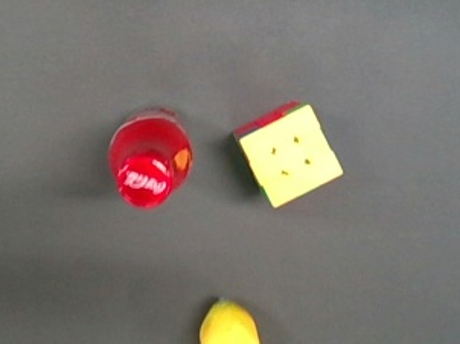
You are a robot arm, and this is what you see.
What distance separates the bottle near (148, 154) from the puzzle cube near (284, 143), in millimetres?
150 millimetres
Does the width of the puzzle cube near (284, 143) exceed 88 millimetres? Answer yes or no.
no
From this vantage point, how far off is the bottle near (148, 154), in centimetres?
30.0 centimetres
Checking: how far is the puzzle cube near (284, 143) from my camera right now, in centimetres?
41.6 centimetres
